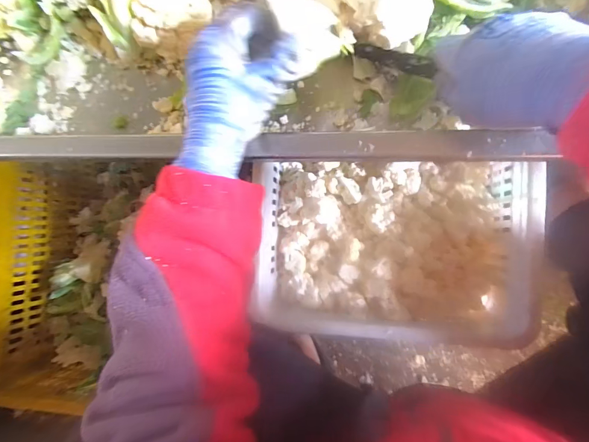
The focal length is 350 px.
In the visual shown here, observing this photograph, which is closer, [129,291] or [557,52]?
[557,52]

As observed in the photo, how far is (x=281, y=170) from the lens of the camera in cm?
58.0

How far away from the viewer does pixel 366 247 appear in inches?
21.08

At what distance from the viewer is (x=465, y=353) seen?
27.11 inches

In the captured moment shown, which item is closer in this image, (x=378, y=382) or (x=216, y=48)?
(x=216, y=48)

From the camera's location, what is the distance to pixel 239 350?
0.865 ft

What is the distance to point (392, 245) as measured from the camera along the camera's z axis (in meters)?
0.504

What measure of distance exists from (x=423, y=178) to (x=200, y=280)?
15.41 inches

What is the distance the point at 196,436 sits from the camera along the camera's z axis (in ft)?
0.715

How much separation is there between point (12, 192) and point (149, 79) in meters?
0.397

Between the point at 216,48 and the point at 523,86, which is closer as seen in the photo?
the point at 523,86

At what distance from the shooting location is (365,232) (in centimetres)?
53.3

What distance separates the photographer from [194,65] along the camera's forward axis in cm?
24.7

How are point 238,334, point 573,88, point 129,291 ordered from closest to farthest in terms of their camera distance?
point 573,88
point 129,291
point 238,334

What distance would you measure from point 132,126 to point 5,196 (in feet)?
1.207

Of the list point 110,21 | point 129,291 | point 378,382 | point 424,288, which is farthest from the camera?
point 378,382

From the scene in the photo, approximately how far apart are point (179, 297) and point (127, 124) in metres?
0.226

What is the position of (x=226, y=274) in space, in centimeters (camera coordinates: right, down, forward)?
(-4.9, 3.8, 25.6)

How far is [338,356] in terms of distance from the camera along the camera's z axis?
72.5 centimetres

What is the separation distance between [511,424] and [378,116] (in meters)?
0.313

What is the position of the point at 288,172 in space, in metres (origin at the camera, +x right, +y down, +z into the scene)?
(-0.011, -0.081, 0.595)

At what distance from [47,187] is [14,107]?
30.3 cm

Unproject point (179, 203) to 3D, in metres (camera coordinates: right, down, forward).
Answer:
(-0.077, -0.011, 0.237)
